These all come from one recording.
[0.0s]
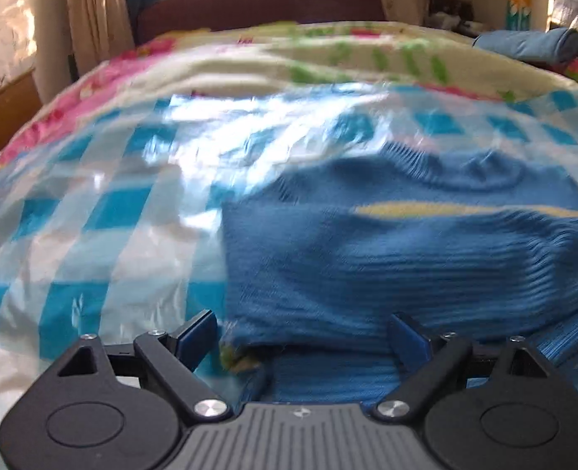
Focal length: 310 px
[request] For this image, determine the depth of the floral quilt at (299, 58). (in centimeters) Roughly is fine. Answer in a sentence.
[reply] From the viewpoint of this photo, the floral quilt at (299, 58) is 52 cm away.
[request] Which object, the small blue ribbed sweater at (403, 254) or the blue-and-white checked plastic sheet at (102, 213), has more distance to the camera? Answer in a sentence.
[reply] Of the small blue ribbed sweater at (403, 254) and the blue-and-white checked plastic sheet at (102, 213), the one sitting further away is the blue-and-white checked plastic sheet.
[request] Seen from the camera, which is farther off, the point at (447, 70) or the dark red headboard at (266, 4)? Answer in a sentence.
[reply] As for the point at (447, 70) and the dark red headboard at (266, 4), the farther away is the dark red headboard at (266, 4).
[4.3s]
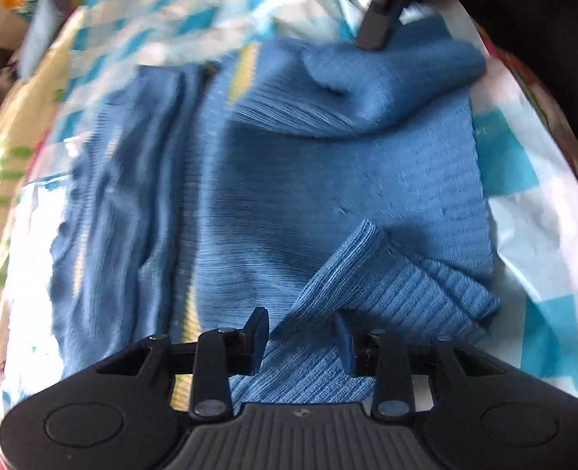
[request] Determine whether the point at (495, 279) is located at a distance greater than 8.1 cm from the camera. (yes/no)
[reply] Yes.
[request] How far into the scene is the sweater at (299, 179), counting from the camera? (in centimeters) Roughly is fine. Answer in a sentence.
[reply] Measured from the camera, the sweater at (299, 179) is 19 cm away.
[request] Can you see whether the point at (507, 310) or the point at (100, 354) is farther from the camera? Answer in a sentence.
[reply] Measured from the camera, the farther of the point at (507, 310) and the point at (100, 354) is the point at (100, 354).
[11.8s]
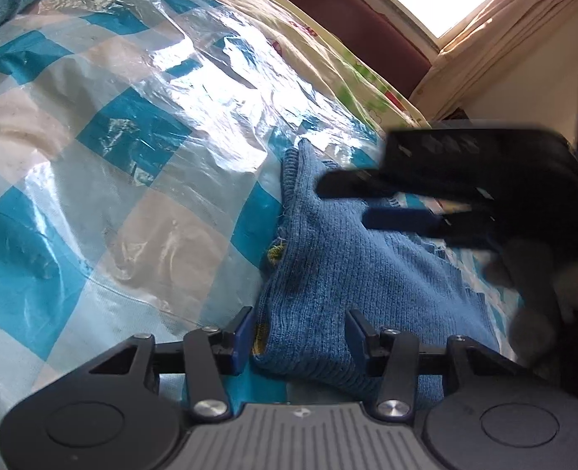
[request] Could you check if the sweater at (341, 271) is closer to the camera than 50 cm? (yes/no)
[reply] Yes.
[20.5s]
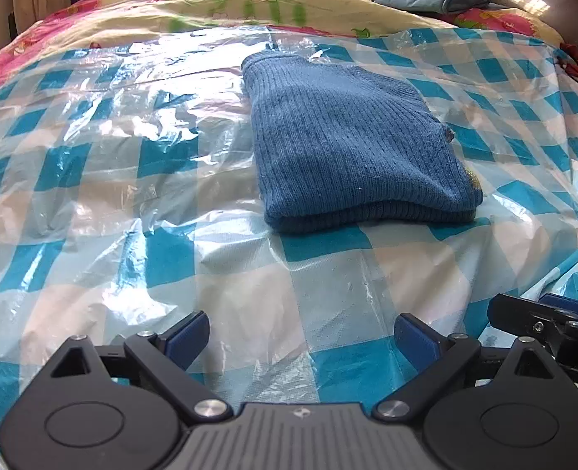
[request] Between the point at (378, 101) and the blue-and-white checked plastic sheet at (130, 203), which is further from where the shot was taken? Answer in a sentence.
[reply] Checking the blue-and-white checked plastic sheet at (130, 203) against the point at (378, 101), the farther from the camera turns out to be the point at (378, 101).
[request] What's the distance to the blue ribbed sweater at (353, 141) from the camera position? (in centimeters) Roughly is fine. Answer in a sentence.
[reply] The blue ribbed sweater at (353, 141) sits 21 cm from the camera.
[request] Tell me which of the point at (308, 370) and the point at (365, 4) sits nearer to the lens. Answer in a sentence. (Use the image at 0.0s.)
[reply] The point at (308, 370) and the point at (365, 4) differ in depth, and the closer of them is the point at (308, 370).
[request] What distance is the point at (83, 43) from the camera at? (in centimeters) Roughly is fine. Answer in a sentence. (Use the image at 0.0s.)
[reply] The point at (83, 43) is at a depth of 143 cm.
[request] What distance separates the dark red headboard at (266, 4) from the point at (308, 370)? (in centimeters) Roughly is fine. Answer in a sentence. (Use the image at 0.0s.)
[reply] A straight line from the dark red headboard at (266, 4) to the point at (308, 370) would be 204 cm long.
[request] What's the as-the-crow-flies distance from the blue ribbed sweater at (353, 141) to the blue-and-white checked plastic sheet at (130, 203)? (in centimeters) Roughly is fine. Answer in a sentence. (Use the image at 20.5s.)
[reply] The actual distance between the blue ribbed sweater at (353, 141) and the blue-and-white checked plastic sheet at (130, 203) is close to 17 cm.
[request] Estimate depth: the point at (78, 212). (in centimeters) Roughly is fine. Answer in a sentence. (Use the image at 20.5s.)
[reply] The point at (78, 212) is at a depth of 21 cm.
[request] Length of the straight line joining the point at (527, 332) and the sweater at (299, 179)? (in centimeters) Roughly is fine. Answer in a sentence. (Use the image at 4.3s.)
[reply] The real-world distance between the point at (527, 332) and the sweater at (299, 179) is approximately 17 cm.
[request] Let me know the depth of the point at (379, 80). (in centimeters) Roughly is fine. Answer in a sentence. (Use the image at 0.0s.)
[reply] The point at (379, 80) lies at roughly 43 cm from the camera.
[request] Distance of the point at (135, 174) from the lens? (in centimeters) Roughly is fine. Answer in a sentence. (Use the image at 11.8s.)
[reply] The depth of the point at (135, 174) is 15 cm.
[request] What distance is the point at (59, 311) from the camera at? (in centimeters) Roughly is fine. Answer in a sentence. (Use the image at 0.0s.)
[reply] The point at (59, 311) appears at a camera distance of 16 cm.
